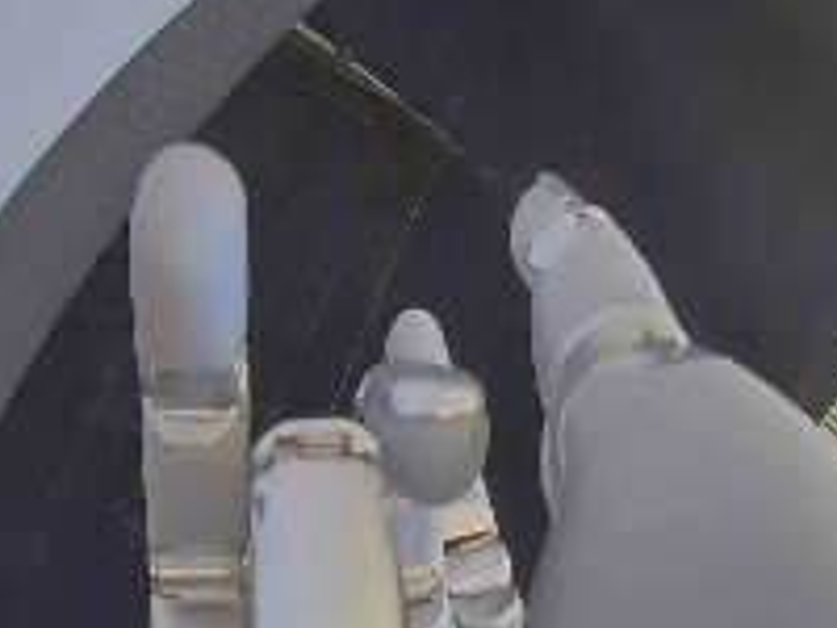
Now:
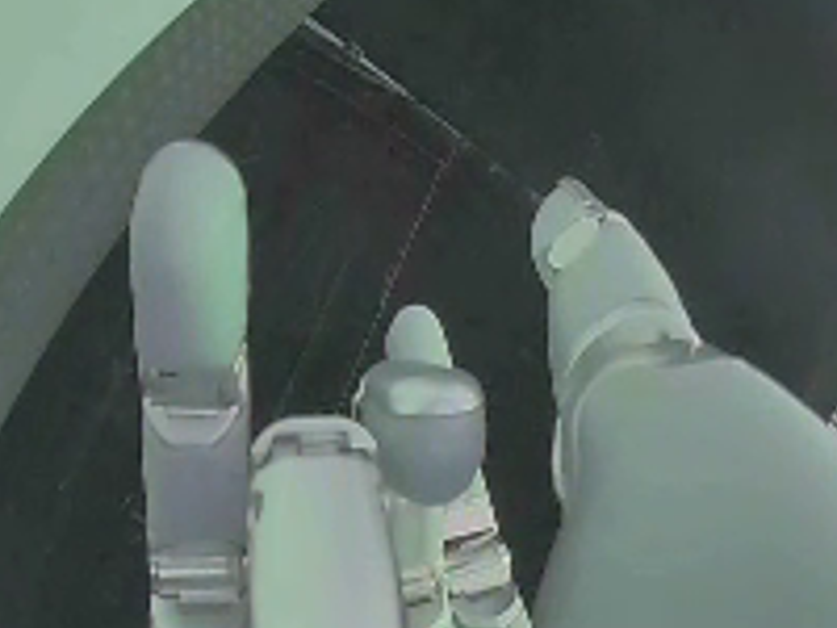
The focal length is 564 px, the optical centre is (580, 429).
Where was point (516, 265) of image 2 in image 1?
[505, 266]
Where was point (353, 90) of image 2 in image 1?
[344, 94]
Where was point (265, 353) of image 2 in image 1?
[263, 354]
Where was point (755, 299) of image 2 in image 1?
[746, 301]
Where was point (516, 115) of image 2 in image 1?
[507, 118]
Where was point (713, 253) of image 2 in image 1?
[704, 255]
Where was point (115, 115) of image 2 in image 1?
[102, 125]
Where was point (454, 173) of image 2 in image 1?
[445, 177]
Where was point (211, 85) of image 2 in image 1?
[198, 93]
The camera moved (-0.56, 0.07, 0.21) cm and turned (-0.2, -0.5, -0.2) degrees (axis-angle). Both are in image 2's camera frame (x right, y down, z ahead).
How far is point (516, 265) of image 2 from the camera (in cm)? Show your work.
Same point in image 1: (505, 266)
Lens distortion: too large to triangulate
Depth ≈ 87.4 cm
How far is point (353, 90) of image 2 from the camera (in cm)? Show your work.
Same point in image 1: (344, 94)
Lens distortion: too large to triangulate
Depth ≈ 77.6 cm
